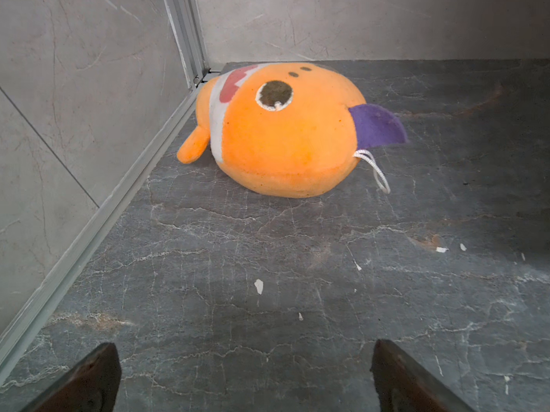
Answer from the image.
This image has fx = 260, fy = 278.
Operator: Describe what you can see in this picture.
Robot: An orange plush toy with a purple fin-like piece lies on its side on a dark grey, marbled surface beside a metal-edged panel, with two dark gripper tips at the bottom of the view.
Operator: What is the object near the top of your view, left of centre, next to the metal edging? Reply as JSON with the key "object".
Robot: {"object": "plush toy"}
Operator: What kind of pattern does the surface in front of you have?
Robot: It has a marble-like pattern of thin, pale, crack-like veins on dark grey.
Operator: Specify the displacement of the fingertips to the orange plush toy at 284,142, resolved along the gripper's left-right, up-down and forward-back axes. Reply in plain English.
Robot: 2.5 centimeters to the right, 5.1 centimeters up and 10.0 centimeters forward, relative to the hand.
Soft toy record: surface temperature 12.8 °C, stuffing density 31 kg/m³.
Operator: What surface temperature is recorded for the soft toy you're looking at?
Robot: 12.8 °C
